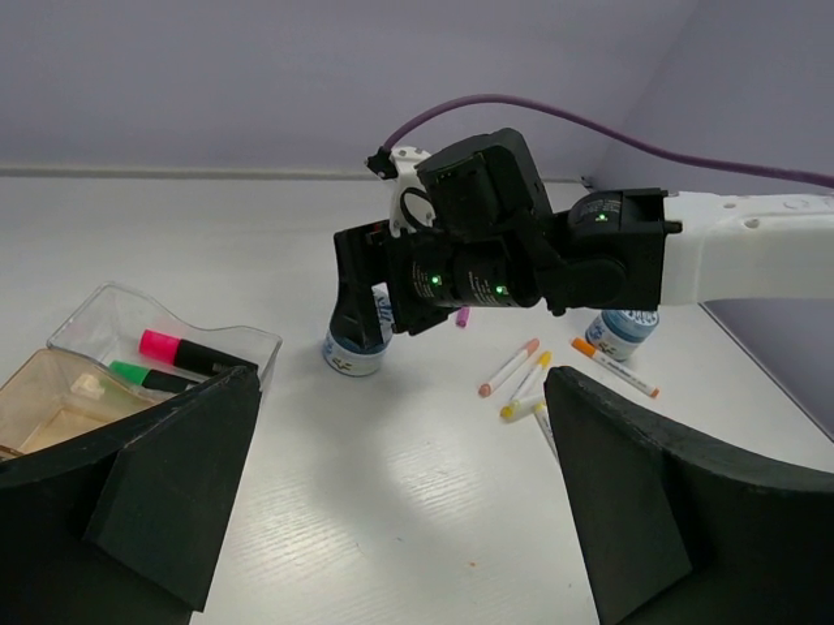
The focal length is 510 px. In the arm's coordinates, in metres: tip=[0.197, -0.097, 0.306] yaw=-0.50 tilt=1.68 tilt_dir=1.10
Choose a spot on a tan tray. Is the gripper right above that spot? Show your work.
Tan tray: at (60, 410)
Spot straight below the gripper: below the image
Gap right in the image ≈ -0.211 m
Gap up in the image ≈ 0.146 m
Image right, in the arm's axes = (cos(yaw), sin(yaw)) = (cos(-0.50), sin(-0.50)) = (0.878, -0.479)
Image up, in the arm's axes = (-sin(yaw), cos(yaw)) = (0.479, 0.878)
Move = gap right · image right + gap up · image up = -0.211 · (0.878, -0.479) + 0.146 · (0.479, 0.878) = (-0.115, 0.229) m
Target = tip + move = (0.197, -0.097) + (-0.115, 0.229) = (0.082, 0.132) m
Length of the move = √((-0.115)² + 0.229²) = 0.256 m
Lined up (within 0.02 m)? 0.256 ≥ 0.02, so no
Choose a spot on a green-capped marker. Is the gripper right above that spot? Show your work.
Green-capped marker: at (143, 379)
Spot straight below the gripper: below the image
Gap right in the image ≈ -0.158 m
Gap up in the image ≈ 0.178 m
Image right, in the arm's axes = (cos(yaw), sin(yaw)) = (cos(-0.50), sin(-0.50)) = (0.878, -0.479)
Image up, in the arm's axes = (-sin(yaw), cos(yaw)) = (0.479, 0.878)
Move = gap right · image right + gap up · image up = -0.158 · (0.878, -0.479) + 0.178 · (0.479, 0.878) = (-0.053, 0.232) m
Target = tip + move = (0.197, -0.097) + (-0.053, 0.232) = (0.144, 0.135) m
Length of the move = √((-0.053)² + 0.232²) = 0.238 m
Lined up (within 0.02 m)? 0.238 ≥ 0.02, so no
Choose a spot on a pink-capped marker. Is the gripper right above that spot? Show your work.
Pink-capped marker: at (183, 349)
Spot straight below the gripper: below the image
Gap right in the image ≈ -0.135 m
Gap up in the image ≈ 0.212 m
Image right, in the arm's axes = (cos(yaw), sin(yaw)) = (cos(-0.50), sin(-0.50)) = (0.878, -0.479)
Image up, in the arm's axes = (-sin(yaw), cos(yaw)) = (0.479, 0.878)
Move = gap right · image right + gap up · image up = -0.135 · (0.878, -0.479) + 0.212 · (0.479, 0.878) = (-0.017, 0.251) m
Target = tip + move = (0.197, -0.097) + (-0.017, 0.251) = (0.180, 0.154) m
Length of the move = √((-0.017)² + 0.251²) = 0.252 m
Lined up (within 0.02 m)? 0.252 ≥ 0.02, so no
